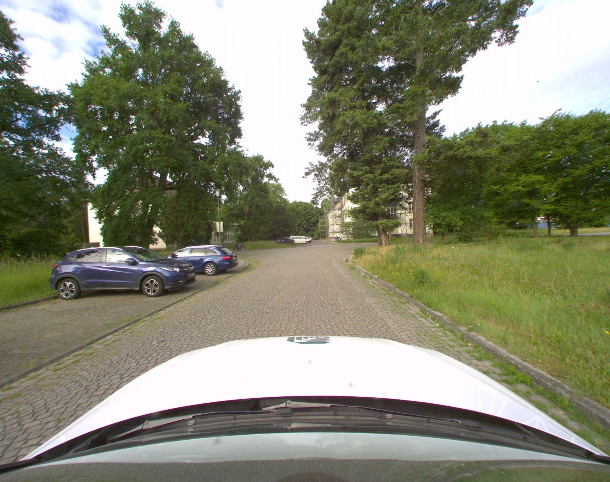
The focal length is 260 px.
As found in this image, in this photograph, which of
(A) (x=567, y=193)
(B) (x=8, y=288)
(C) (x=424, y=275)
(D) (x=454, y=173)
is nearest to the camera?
(C) (x=424, y=275)

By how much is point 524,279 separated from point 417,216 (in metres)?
13.8

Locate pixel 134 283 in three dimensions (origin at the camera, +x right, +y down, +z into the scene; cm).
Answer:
(-524, 128, 804)

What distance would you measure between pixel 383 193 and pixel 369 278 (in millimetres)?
11159

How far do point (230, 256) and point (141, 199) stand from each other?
18.0m

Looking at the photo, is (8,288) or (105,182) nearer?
(8,288)

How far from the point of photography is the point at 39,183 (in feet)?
56.2

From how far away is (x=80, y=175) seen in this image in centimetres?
1855

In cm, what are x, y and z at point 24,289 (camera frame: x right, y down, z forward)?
(-879, 149, 821)

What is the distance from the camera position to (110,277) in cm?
803

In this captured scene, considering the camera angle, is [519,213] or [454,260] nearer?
[454,260]

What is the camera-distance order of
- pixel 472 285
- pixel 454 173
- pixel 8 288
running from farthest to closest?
pixel 454 173, pixel 8 288, pixel 472 285

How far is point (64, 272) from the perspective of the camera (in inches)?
320

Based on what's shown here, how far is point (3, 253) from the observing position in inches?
1031

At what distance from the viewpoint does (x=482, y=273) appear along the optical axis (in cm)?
692

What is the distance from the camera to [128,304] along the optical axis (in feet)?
23.8

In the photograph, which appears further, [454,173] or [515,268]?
[454,173]

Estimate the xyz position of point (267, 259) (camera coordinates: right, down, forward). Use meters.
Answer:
(-2.96, 1.44, 20.66)

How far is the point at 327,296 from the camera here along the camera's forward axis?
22.4ft

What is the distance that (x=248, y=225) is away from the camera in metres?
61.1

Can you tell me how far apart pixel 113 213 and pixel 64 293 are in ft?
72.9

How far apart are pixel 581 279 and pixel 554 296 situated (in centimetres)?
206

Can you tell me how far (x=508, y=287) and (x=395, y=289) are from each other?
2479 mm
